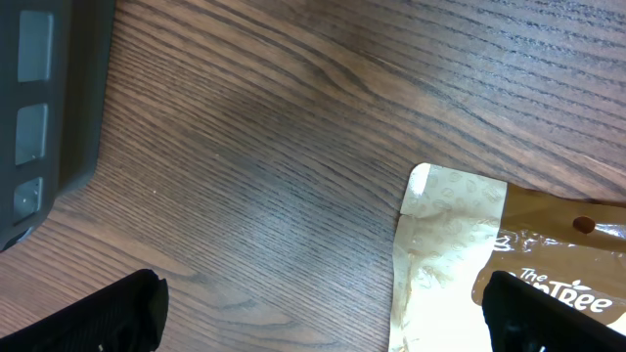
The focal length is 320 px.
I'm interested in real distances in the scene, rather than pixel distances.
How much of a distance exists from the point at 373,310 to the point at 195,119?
0.153 metres

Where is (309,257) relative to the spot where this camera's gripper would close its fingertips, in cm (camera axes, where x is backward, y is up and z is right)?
(-9.5, -1.5, -0.2)

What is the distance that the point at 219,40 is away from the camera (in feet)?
0.516

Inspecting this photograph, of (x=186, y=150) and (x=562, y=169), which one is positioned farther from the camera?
(x=186, y=150)

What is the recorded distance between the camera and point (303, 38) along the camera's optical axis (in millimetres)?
149

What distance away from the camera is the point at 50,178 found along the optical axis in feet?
0.500

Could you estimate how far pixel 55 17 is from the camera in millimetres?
128

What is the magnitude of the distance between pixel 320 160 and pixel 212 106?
2.55 inches

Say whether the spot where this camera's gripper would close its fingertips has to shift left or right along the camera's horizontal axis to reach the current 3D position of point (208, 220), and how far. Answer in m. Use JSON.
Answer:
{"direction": "left", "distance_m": 0.064}

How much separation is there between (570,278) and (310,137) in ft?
0.459

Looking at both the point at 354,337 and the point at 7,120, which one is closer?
the point at 7,120

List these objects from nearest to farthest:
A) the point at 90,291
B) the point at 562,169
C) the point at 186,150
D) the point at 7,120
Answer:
the point at 7,120 < the point at 562,169 < the point at 186,150 < the point at 90,291

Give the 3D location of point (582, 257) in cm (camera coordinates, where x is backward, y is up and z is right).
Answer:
(-14.2, -3.6, 12.1)

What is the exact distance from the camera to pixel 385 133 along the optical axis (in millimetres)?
157

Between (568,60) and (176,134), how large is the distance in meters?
0.193

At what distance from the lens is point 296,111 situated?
16.2cm

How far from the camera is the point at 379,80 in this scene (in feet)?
0.489

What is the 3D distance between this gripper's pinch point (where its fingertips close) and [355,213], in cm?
8.4

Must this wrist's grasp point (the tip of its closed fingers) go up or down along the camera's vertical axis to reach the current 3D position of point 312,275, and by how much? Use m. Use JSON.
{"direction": "down", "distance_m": 0.026}

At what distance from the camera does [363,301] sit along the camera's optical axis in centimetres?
19.3

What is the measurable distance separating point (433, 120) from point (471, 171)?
0.104 ft

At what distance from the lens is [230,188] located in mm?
185

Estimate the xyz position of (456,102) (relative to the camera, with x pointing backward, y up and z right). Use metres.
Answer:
(-0.146, 0.034, 0.065)

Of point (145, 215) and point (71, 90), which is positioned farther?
point (145, 215)

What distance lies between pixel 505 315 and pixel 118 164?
0.688ft

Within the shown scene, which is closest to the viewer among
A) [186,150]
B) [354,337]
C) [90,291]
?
[186,150]

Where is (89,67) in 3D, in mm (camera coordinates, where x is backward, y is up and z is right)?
(-161, 56, -116)
